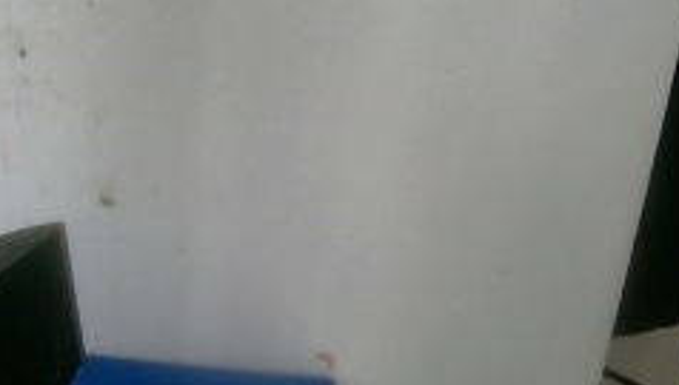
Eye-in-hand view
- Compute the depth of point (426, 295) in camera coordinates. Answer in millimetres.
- 307 millimetres
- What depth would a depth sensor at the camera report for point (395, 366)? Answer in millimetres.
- 317 millimetres
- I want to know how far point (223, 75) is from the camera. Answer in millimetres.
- 280 millimetres
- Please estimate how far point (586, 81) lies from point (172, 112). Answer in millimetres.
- 187 millimetres
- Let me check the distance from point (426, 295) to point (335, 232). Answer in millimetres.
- 56 millimetres
